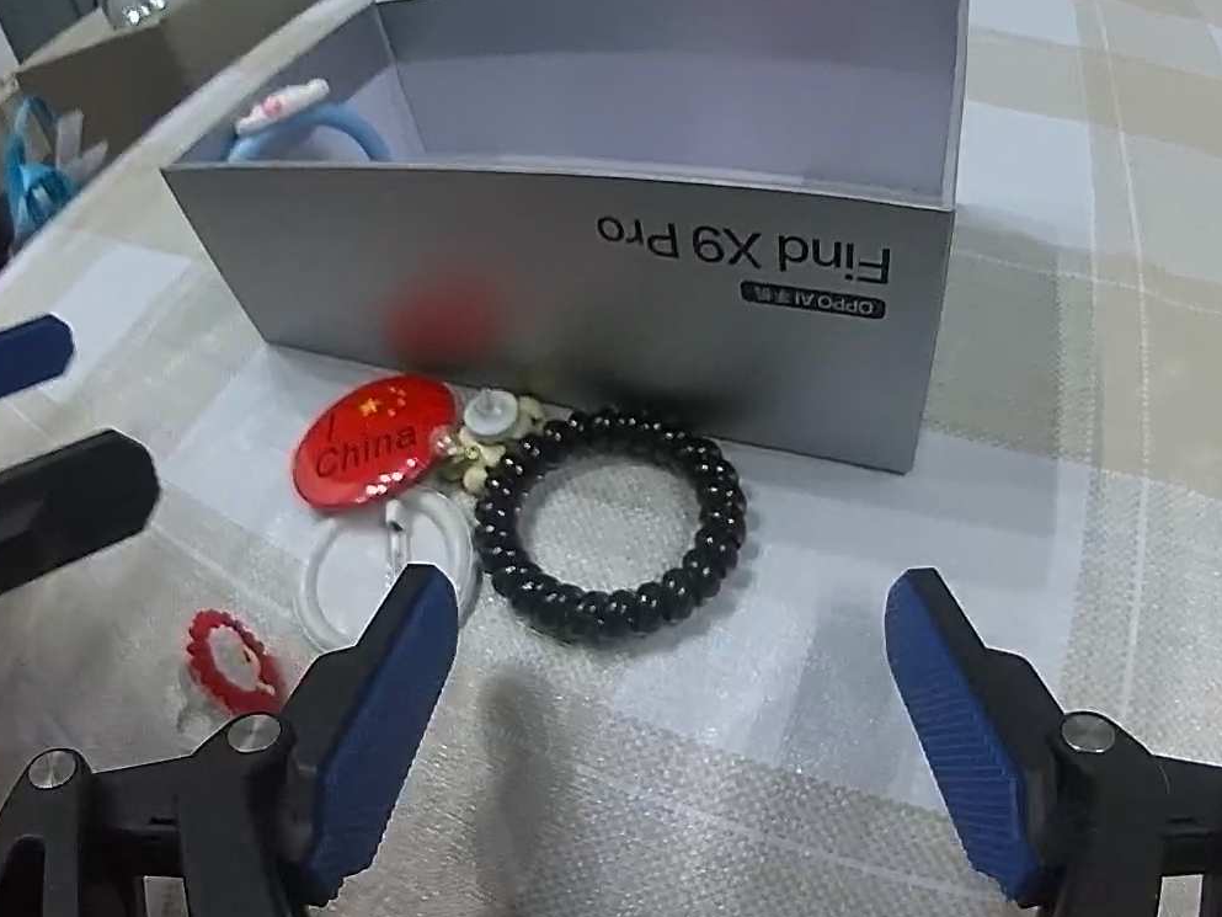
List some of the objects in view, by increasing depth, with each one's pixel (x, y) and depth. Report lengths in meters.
- black bead bracelet: [570, 612], 0.125 m
- white coiled cable: [457, 558], 0.141 m
- red round badge: [377, 441], 0.156 m
- blue hair tie: [261, 145], 0.170 m

